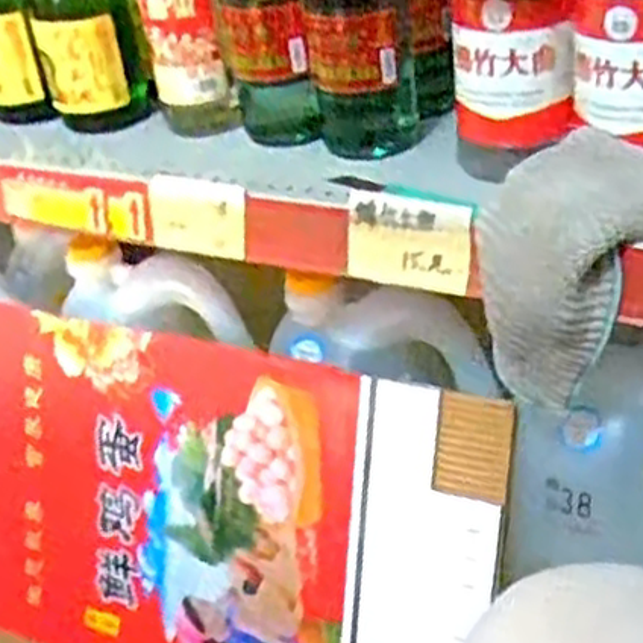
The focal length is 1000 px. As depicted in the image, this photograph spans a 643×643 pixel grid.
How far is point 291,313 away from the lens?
74.7 cm

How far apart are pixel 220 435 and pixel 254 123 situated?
23.2cm

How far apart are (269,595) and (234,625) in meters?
0.045

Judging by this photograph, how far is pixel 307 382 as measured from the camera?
0.709m

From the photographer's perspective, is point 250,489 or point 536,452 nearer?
point 536,452

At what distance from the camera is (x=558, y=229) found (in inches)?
20.65

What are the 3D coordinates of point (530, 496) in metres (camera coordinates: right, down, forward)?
(0.138, 0.116, 0.653)

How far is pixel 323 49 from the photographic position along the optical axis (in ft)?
2.182

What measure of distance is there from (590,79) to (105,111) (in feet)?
1.288

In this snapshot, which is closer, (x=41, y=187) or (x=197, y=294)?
(x=41, y=187)

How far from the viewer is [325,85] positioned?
679 mm

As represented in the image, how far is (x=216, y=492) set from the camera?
0.763m

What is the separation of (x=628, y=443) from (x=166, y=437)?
1.136 feet

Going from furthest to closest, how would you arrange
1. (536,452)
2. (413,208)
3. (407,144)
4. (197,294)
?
(197,294) > (407,144) > (536,452) > (413,208)

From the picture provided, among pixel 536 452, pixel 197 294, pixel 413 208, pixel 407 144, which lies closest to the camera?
pixel 413 208

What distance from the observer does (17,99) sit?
2.688ft

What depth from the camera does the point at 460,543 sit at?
68.0 centimetres

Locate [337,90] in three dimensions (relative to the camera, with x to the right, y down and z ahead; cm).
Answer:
(1.1, -15.9, 68.5)

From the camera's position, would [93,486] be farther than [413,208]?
Yes

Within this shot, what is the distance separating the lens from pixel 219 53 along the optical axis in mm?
721

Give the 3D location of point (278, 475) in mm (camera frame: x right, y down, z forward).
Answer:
(-31, 112, 732)

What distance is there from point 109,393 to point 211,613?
18.9 cm

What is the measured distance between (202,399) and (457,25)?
1.080 ft
